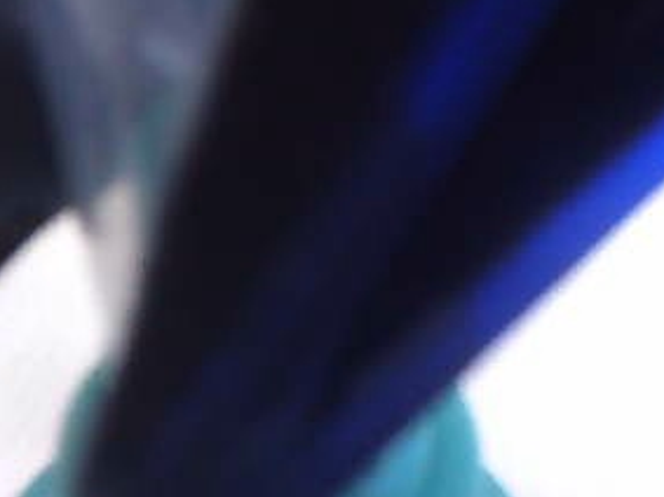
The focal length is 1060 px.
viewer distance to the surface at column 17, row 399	0.170 metres.
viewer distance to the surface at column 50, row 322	0.181 metres.
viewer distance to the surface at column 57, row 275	0.188 metres.
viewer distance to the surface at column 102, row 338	0.182 metres.
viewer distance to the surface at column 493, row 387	0.191 metres.
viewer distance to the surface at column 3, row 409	0.168 metres.
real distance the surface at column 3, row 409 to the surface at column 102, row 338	0.021 metres.
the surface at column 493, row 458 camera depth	0.180 metres.
